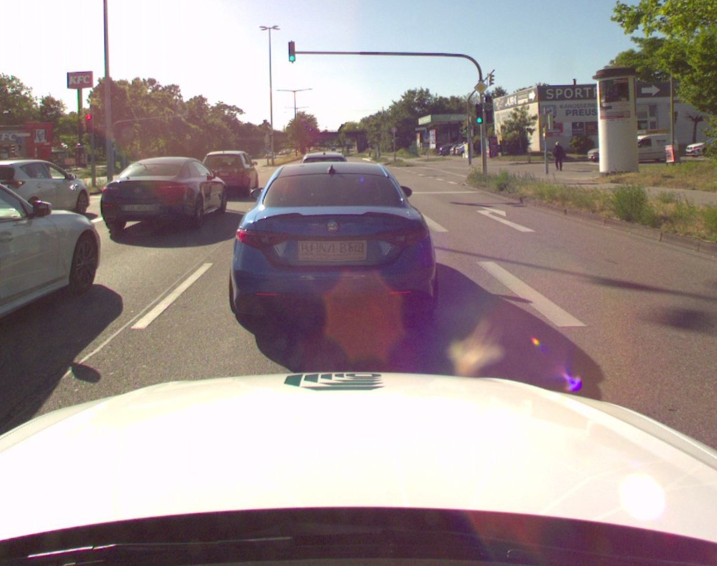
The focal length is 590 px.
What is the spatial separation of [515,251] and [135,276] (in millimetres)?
5439

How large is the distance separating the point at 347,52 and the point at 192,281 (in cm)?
1882

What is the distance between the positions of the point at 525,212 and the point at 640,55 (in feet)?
250

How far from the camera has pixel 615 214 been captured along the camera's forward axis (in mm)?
11985

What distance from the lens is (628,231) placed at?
11.2 m

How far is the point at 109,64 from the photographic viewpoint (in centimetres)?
2396

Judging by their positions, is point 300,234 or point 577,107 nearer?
point 300,234

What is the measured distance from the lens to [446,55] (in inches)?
927

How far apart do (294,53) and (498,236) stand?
624 inches

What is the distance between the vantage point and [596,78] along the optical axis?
22.6 m

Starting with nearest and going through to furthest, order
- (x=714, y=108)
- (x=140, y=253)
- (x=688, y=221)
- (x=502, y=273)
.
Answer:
(x=502, y=273) < (x=140, y=253) < (x=688, y=221) < (x=714, y=108)

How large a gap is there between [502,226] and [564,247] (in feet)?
8.02

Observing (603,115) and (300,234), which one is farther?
(603,115)

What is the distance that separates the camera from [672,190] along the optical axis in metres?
15.6

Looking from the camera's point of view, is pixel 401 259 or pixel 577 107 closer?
pixel 401 259

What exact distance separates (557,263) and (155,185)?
6.99 meters

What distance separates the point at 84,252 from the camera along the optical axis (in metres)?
6.48

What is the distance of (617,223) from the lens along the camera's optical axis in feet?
38.3

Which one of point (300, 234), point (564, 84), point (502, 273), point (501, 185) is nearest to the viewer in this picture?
point (300, 234)

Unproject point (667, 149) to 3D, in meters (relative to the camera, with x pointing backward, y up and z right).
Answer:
(-31.97, 7.13, 16.51)

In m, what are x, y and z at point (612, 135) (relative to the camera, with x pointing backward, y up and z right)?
(-22.21, 5.48, 9.54)

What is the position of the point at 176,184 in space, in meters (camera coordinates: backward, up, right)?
(-10.78, 1.81, -3.43)

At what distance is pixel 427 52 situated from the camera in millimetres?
23419
